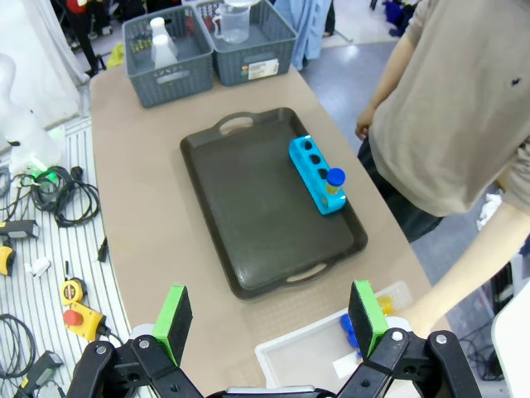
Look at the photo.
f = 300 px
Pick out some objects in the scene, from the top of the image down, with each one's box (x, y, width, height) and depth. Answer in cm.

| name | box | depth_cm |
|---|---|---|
| gray plastic basket | [195, 0, 101, 86] | 68.2 |
| clear plastic pitcher | [212, 4, 38, 40] | 77.6 |
| gray plastic basket | [123, 6, 90, 102] | 69.1 |
| white plastic bottle | [150, 17, 28, 44] | 69.8 |
| white plastic bottle | [152, 35, 25, 34] | 70.1 |
| blue test tube rack | [289, 135, 57, 81] | 61.6 |
| yellow tape measure | [61, 278, 24, 28] | 61.9 |
| white plastic tray | [255, 281, 164, 116] | 50.5 |

